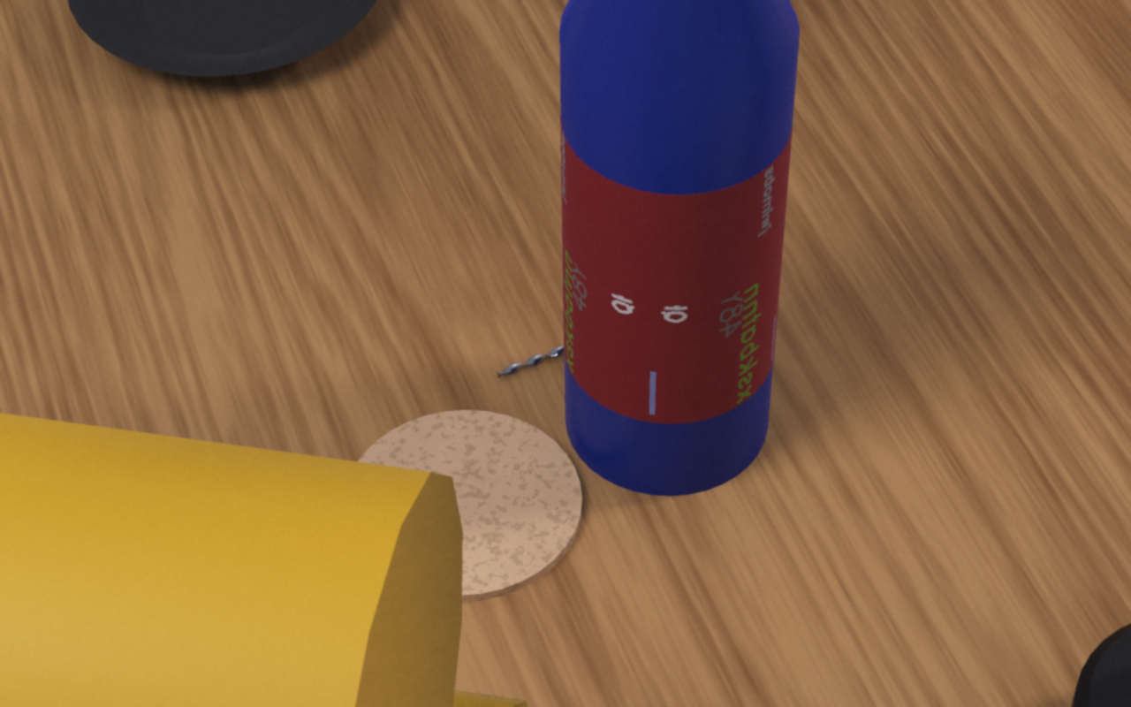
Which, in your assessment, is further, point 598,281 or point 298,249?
point 298,249

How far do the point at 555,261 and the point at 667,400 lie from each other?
0.14m

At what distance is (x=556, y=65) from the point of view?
102.4 centimetres

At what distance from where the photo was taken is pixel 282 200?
3.178 feet

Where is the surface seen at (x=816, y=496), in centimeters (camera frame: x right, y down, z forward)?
(9.1, 5.2, 86.0)

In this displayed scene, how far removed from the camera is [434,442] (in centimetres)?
87.4

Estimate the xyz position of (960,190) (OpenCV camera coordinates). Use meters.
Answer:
(0.161, -0.067, 0.969)

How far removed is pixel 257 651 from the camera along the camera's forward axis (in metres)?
0.40

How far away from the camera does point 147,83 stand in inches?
40.12

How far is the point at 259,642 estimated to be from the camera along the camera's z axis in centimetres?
40.4

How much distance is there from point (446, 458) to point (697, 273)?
0.465 feet

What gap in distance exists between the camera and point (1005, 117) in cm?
99.9

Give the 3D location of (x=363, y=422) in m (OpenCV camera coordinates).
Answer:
(-0.075, 0.026, 0.886)

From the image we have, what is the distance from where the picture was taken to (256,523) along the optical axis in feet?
1.38

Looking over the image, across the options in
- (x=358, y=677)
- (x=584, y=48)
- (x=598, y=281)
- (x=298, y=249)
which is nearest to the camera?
(x=358, y=677)

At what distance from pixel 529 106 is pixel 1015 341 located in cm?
23.4

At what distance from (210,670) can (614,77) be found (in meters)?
0.36

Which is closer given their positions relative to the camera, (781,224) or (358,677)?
(358,677)

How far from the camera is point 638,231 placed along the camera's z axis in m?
0.77

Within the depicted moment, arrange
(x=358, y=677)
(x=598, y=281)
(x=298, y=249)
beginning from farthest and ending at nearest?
(x=298, y=249), (x=598, y=281), (x=358, y=677)

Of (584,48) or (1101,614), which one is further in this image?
(1101,614)

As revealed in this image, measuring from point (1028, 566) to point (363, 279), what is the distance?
0.28 m
